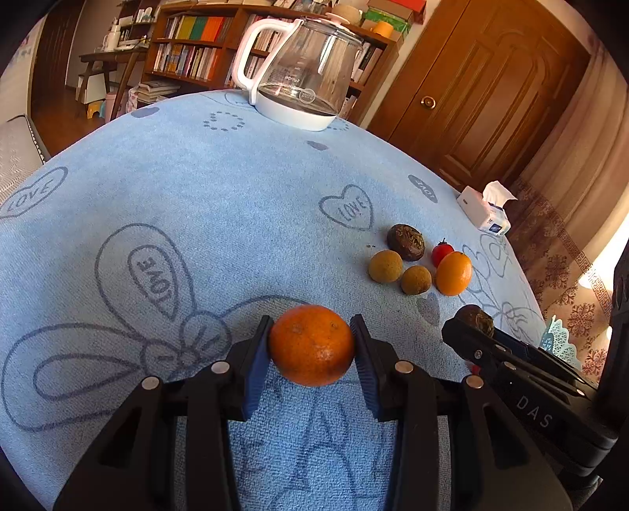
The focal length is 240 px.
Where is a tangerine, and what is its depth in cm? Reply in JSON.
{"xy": [311, 341], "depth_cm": 9.3}
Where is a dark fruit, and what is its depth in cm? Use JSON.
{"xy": [405, 240], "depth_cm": 21.6}
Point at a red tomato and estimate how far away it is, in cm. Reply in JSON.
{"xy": [442, 249], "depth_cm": 23.5}
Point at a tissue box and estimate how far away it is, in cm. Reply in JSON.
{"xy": [488, 217], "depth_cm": 37.9}
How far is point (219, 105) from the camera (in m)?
0.277
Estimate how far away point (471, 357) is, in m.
0.115
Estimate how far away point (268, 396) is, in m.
0.102
